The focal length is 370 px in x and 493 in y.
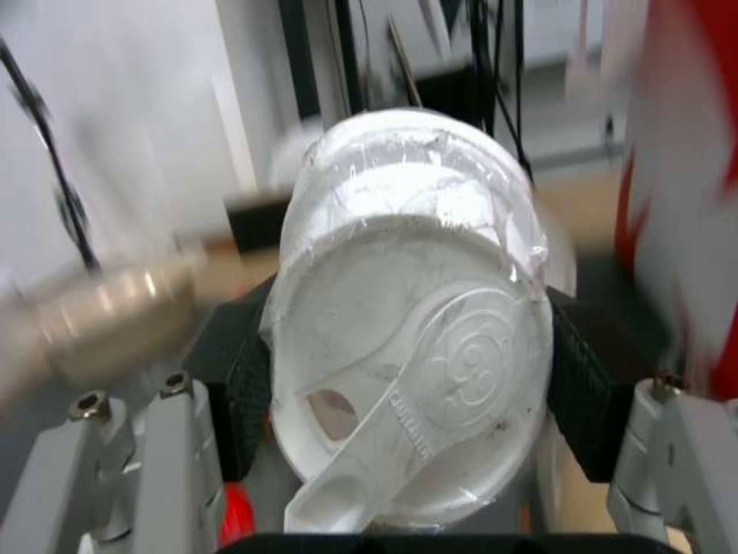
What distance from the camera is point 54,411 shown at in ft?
1.31

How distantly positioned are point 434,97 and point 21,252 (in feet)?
7.36

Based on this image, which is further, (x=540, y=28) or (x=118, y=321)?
(x=540, y=28)

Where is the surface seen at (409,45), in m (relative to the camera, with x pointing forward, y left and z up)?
(2.553, -0.269, 1.185)

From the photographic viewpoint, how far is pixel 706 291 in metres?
0.23

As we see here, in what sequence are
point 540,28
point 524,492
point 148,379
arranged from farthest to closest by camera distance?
point 540,28
point 148,379
point 524,492

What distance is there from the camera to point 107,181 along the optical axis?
2.596 ft

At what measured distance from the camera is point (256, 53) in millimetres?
779

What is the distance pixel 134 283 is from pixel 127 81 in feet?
1.26

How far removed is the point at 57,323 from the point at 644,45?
25.01 inches

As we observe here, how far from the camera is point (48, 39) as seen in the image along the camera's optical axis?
0.71m

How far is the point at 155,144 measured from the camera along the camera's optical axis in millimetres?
722

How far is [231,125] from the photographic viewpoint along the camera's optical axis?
70.1 cm

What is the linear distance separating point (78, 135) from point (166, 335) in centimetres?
53.5

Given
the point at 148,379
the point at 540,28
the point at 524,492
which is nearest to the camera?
the point at 524,492

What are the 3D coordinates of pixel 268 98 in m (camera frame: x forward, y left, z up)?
(0.815, 0.223, 0.291)

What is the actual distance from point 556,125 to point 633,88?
2.50 m

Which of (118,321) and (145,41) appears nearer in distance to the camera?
(118,321)

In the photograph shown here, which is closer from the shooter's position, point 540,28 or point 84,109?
point 84,109

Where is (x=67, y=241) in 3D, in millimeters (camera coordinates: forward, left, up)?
(855, 703, 58)

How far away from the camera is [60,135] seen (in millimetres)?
772

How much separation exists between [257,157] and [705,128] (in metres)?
0.71

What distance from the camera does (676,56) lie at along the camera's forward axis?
22.5 centimetres
